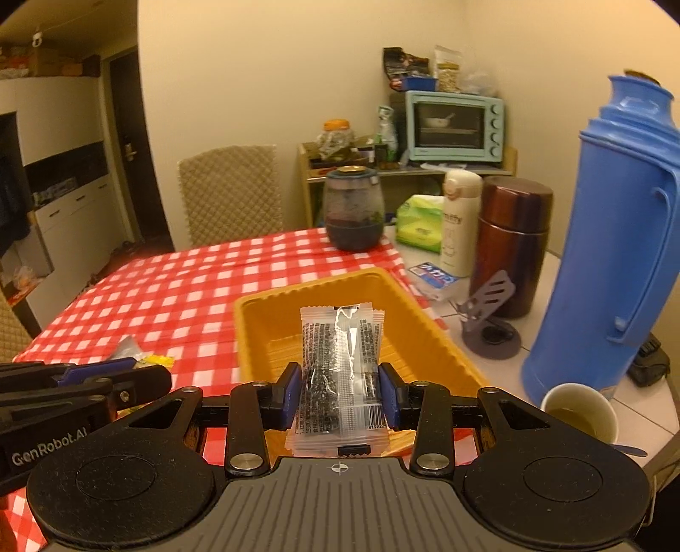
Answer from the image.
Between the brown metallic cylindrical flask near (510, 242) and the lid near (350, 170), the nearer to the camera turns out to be the brown metallic cylindrical flask.
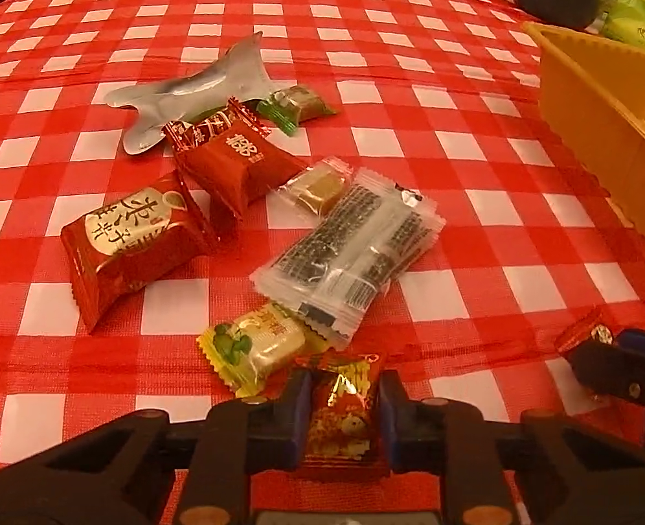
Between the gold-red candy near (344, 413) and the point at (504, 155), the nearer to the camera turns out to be the gold-red candy near (344, 413).
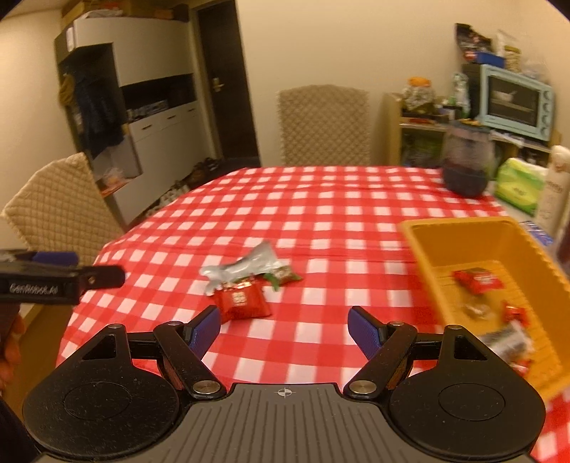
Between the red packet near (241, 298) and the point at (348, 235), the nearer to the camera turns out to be the red packet near (241, 298).
